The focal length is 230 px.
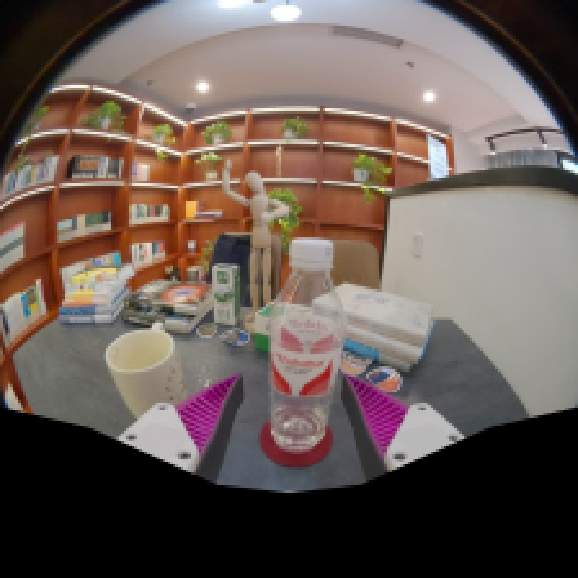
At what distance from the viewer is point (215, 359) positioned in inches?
14.71

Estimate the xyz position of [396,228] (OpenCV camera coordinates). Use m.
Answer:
(0.571, -0.322, 1.089)

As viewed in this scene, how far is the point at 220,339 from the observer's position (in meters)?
0.441

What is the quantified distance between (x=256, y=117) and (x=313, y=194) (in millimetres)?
1187

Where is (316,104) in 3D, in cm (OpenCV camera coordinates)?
(28.5, -198.5, 180.9)

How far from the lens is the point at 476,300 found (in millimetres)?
427

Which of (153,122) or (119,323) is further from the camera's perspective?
(153,122)

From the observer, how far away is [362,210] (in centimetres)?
224.1

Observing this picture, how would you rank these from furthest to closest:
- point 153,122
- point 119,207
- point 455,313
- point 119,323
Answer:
point 153,122
point 119,207
point 455,313
point 119,323

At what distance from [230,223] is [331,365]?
8.281 feet

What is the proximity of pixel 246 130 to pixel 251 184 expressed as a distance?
219.4 centimetres

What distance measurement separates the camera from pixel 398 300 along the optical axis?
456mm

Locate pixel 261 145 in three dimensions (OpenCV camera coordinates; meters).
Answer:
(-0.298, -1.530, 2.064)

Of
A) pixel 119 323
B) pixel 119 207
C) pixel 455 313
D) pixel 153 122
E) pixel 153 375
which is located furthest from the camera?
pixel 153 122

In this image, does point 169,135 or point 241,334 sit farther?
point 169,135

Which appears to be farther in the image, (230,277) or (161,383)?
(230,277)

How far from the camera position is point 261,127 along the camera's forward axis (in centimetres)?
207.2

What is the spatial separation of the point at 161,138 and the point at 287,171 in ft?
4.862

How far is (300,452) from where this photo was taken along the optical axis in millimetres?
199

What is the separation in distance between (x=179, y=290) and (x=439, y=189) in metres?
0.891

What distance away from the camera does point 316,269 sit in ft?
0.513

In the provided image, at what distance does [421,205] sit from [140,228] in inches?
95.40

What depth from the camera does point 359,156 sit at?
1856 millimetres
